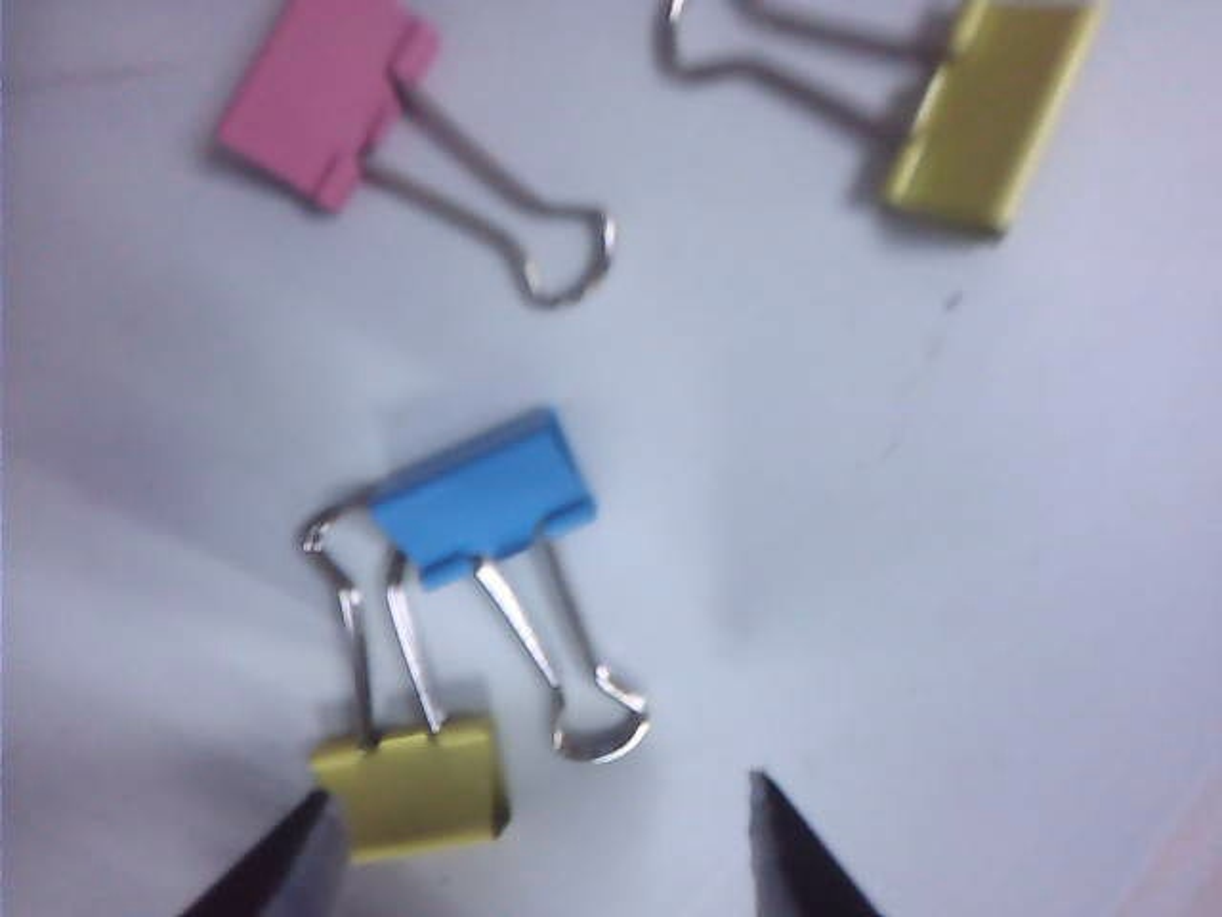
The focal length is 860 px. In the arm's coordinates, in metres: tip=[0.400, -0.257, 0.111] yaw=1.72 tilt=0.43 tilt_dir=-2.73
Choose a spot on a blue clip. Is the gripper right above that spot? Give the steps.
Blue clip: pixel (503, 491)
Spot straight below the gripper: (585, 710)
Error right in the image ≈ -0.009 m
Error up in the image ≈ 0.032 m
Image right, in the arm's axes = (cos(yaw), sin(yaw)) = (cos(1.72), sin(1.72)) = (-0.149, 0.989)
Image up, in the arm's axes = (-sin(yaw), cos(yaw)) = (-0.989, -0.149)
Move = error right × image right + error up × image up = -0.009 × (-0.149, 0.989) + 0.032 × (-0.989, -0.149) = (-0.030, -0.014) m
Target = tip + move = (0.400, -0.257) + (-0.030, -0.014) = (0.370, -0.271) m
Distance to move = √((-0.030)² + (-0.014)²) = 0.033 m
Lined up (within 0.02 m)? 0.033 ≥ 0.02, so no
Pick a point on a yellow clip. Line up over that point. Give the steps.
Yellow clip: pixel (990, 106)
Spot straight below the gripper: (585, 710)
Error right in the image ≈ 0.047 m
Error up in the image ≈ 0.079 m
Image right, in the arm's axes = (cos(yaw), sin(yaw)) = (cos(1.72), sin(1.72)) = (-0.149, 0.989)
Image up, in the arm's axes = (-sin(yaw), cos(yaw)) = (-0.989, -0.149)
Move = error right × image right + error up × image up = 0.047 × (-0.149, 0.989) + 0.079 × (-0.989, -0.149) = (-0.085, 0.035) m
Target = tip + move = (0.400, -0.257) + (-0.085, 0.035) = (0.315, -0.222) m
Distance to move = √((-0.085)² + 0.035²) = 0.092 m
Lined up to begin with (within 0.02 m)? 0.092 ≥ 0.02, so no
